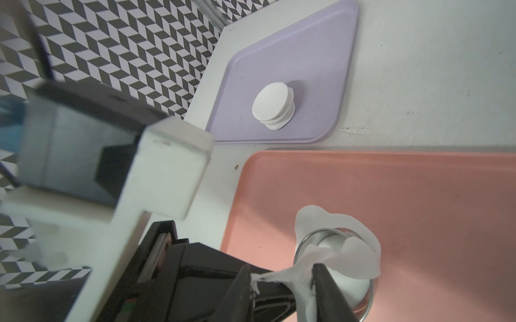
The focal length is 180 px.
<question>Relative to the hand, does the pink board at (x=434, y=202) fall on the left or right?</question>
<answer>Right</answer>
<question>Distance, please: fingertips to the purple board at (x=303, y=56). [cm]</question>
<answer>Around 30.5 cm</answer>
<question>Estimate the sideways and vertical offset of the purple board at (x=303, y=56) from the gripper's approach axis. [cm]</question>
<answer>Right: 5.3 cm, up: 10.7 cm</answer>
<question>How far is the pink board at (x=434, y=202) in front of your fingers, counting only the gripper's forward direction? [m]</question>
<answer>Around 0.061 m</answer>
